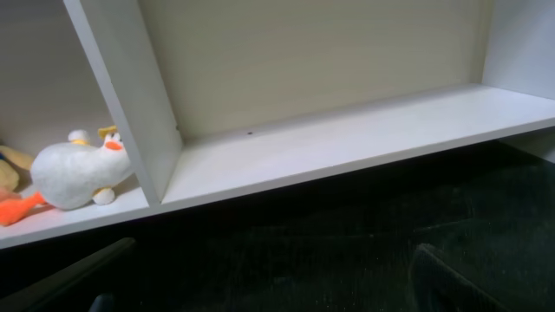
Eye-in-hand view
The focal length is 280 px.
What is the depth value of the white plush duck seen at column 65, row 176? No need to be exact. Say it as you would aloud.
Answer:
Thirty-one centimetres
